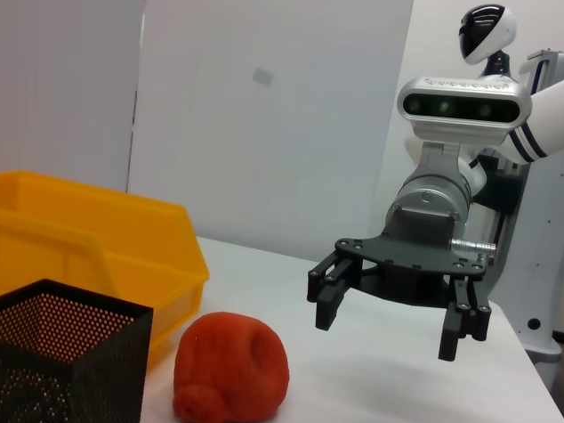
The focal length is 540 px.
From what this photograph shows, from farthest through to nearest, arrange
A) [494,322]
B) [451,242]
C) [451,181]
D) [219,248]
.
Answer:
[219,248], [494,322], [451,181], [451,242]

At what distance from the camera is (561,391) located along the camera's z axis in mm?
2109

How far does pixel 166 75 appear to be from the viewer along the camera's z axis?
0.857 m

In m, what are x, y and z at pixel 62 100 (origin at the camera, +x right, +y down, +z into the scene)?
(-0.274, -0.139, 0.680)

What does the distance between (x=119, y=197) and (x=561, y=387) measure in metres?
2.136

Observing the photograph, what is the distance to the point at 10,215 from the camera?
0.396 m

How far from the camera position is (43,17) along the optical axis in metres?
0.613

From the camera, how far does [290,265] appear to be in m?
0.793

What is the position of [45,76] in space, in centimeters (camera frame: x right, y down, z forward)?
(-27.7, -15.9, 63.9)

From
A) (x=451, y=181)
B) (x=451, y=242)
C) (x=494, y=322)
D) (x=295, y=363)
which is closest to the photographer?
(x=451, y=242)

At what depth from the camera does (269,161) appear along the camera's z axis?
0.861m

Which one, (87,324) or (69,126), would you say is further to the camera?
(69,126)

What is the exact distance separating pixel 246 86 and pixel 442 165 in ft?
1.568

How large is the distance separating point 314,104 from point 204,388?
1.843ft

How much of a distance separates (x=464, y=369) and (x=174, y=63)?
60.6 centimetres

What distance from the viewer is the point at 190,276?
0.506 m

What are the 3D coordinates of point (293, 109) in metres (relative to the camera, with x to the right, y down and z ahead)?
(0.017, -0.158, 0.843)

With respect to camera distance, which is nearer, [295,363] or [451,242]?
[451,242]

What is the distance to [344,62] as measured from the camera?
2.695ft

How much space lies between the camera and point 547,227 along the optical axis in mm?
2034

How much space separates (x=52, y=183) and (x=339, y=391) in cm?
33.8

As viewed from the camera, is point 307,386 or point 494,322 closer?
point 307,386

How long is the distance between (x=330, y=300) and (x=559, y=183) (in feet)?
6.351
